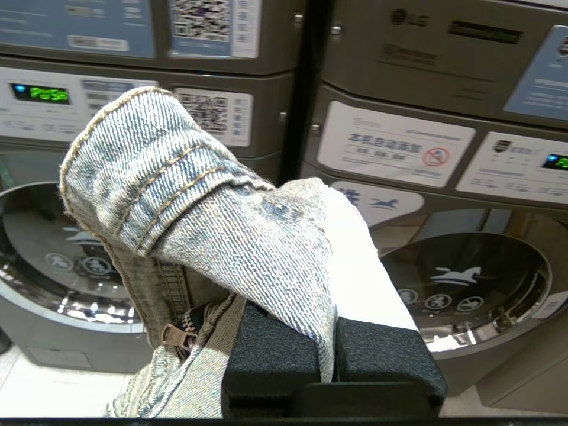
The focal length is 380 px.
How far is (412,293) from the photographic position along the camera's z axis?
0.806 m

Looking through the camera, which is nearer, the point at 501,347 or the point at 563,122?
the point at 563,122

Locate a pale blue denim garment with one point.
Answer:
[181,195]

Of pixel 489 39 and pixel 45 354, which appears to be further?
pixel 45 354

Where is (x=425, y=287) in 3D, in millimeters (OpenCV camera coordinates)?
(289, 152, 794)

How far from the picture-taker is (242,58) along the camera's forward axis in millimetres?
473

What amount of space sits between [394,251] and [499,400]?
2.771 feet

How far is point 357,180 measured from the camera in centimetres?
58.1

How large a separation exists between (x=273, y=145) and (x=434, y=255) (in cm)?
37.1

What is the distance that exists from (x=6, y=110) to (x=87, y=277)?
400 millimetres

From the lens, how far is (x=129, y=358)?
3.483ft

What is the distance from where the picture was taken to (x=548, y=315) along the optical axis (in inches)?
33.57

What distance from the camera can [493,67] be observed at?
1.461ft

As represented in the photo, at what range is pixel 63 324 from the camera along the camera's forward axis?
3.014 ft

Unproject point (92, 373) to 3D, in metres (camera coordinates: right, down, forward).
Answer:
(-0.568, 0.478, 1.139)

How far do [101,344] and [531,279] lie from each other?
1028 millimetres

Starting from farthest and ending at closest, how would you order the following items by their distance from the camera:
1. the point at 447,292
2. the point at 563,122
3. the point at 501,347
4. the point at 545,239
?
the point at 501,347, the point at 447,292, the point at 545,239, the point at 563,122

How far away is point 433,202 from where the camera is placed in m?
0.600
